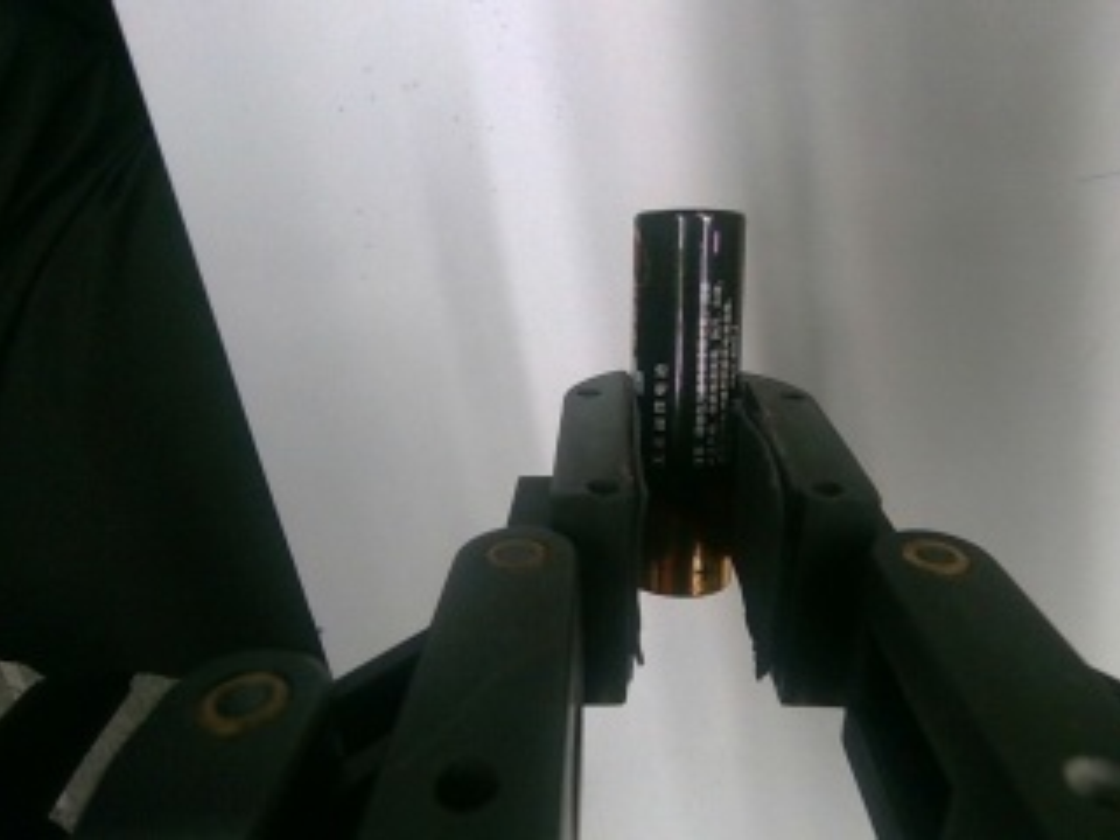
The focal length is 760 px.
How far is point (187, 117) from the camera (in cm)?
17.4
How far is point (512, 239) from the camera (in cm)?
18.1
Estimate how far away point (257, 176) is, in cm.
17.7
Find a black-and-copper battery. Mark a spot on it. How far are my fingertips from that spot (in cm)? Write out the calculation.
Where the fingertips would meet: pixel (681, 463), depth ≈ 11.2 cm
Black-and-copper battery: pixel (687, 239), depth ≈ 9.8 cm
Forward = object depth - fingertip depth = 9.8 - 11.2 = -1.4 cm
Right of the fingertips ≈ 0.0 cm
Down from the fingertips ≈ -3.0 cm
Straight-line distance = √(forward² + right² + down²) = √((-1.4)² + 0.0² + (-3.0)²) = 3.3 cm
